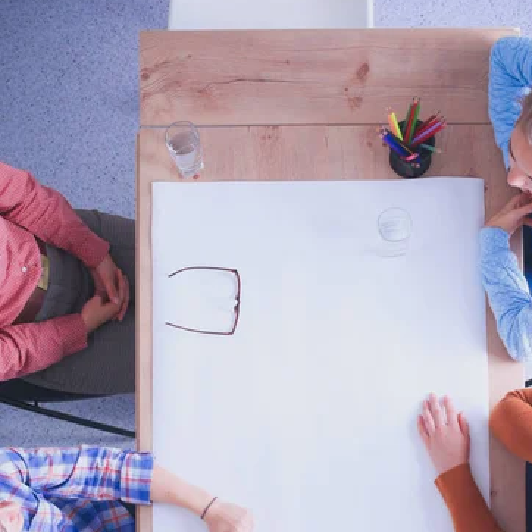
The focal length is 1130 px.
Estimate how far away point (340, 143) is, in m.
2.403
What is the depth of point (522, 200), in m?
2.357
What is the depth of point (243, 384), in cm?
234.8
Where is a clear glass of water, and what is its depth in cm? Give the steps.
Location: (184, 147)
Edge pixels: (177, 121), (193, 177)
Size in pixels = √((193 − 177)² + (177 − 121)²) = 58 px
True size ≈ 12.2 cm
Depth = focal length × true size / size in pixels = 1130 × 12.2 / 58 = 237.7 cm
